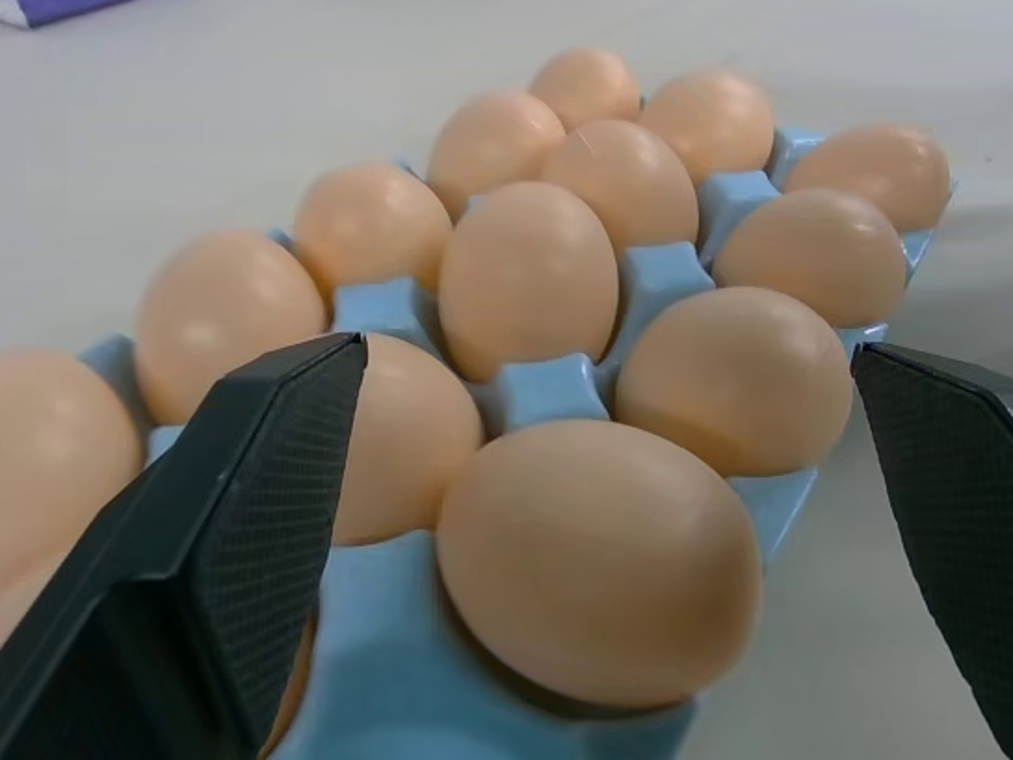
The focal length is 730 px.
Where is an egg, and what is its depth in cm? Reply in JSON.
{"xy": [601, 556], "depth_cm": 9.8}
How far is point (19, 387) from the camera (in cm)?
12.8
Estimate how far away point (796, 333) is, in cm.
13.2
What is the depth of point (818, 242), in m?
0.164
